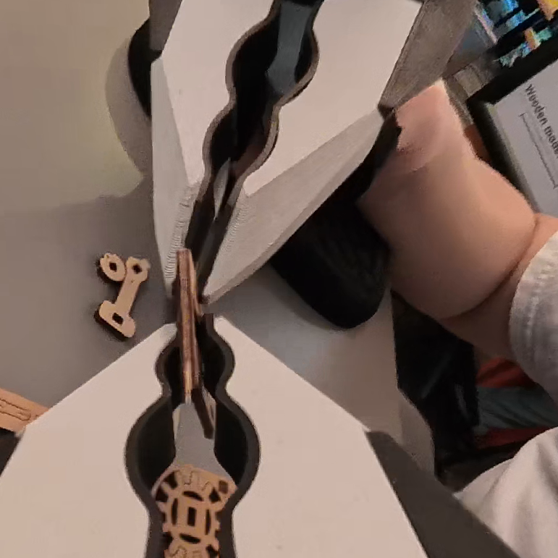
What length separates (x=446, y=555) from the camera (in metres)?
0.073

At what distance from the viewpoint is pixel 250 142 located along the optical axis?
0.231 meters

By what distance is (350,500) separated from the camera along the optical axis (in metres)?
0.081

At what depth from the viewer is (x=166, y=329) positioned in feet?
0.406

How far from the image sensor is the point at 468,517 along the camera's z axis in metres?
0.080

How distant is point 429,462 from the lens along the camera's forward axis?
23.24 inches

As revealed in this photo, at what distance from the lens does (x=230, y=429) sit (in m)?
0.099

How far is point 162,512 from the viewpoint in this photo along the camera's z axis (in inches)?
6.56
